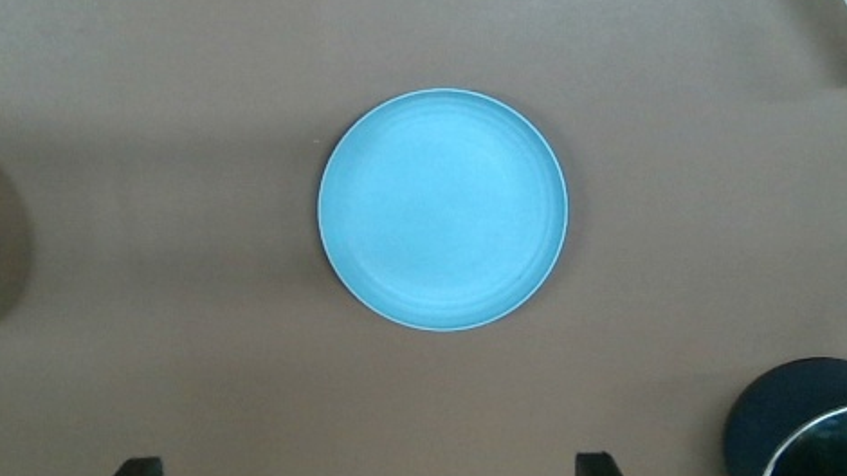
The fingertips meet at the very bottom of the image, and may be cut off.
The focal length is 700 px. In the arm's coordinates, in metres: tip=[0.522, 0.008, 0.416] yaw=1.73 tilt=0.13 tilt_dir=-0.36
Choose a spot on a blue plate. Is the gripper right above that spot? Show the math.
Blue plate: pixel (444, 210)
Where the gripper would land: (432, 169)
Offset right in the image ~ 0.010 m
Offset up in the image ~ -0.034 m
Image right, in the arm's axes = (cos(yaw), sin(yaw)) = (cos(1.73), sin(1.73)) = (-0.159, 0.987)
Image up, in the arm's axes = (-sin(yaw), cos(yaw)) = (-0.987, -0.159)
Move = offset right * image right + offset up * image up = 0.010 * (-0.159, 0.987) + (-0.034) * (-0.987, -0.159) = (0.032, 0.015) m
New position = tip + move = (0.522, 0.008) + (0.032, 0.015) = (0.554, 0.023) m
Distance to move = sqrt(0.032**2 + 0.015**2) = 0.035 m
Lined up (within 0.02 m)? 0.035 >= 0.02, so no
